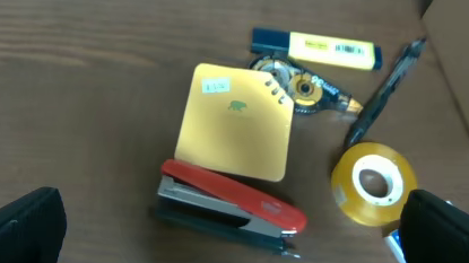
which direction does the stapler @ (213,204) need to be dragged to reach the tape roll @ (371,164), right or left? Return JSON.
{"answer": "right"}
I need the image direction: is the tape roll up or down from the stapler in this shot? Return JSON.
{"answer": "up"}
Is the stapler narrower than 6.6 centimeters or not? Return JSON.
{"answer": true}
